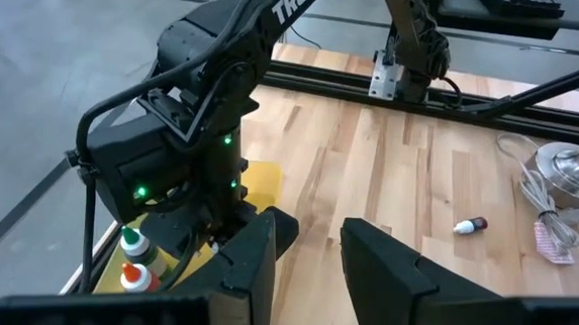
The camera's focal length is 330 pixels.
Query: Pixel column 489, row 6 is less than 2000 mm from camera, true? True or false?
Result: true
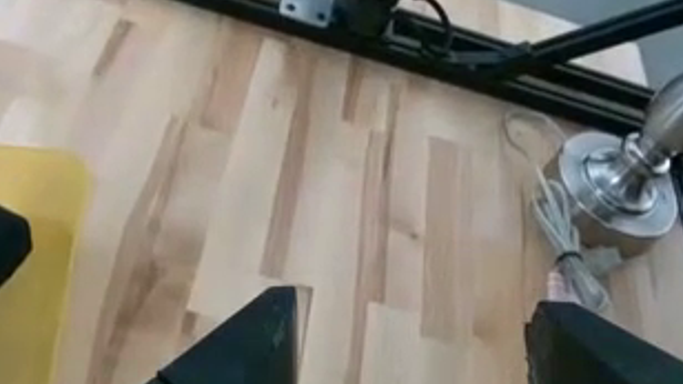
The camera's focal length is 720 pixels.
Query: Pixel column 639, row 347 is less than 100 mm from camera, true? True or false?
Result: true
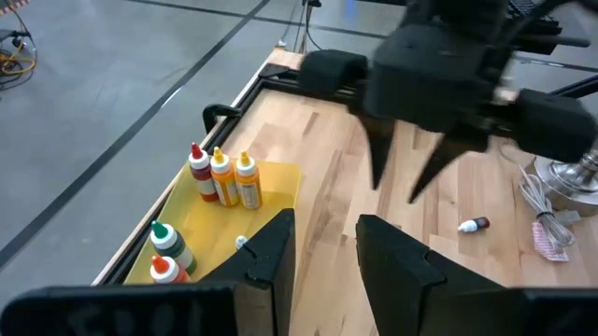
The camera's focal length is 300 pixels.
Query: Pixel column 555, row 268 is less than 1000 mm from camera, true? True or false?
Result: true
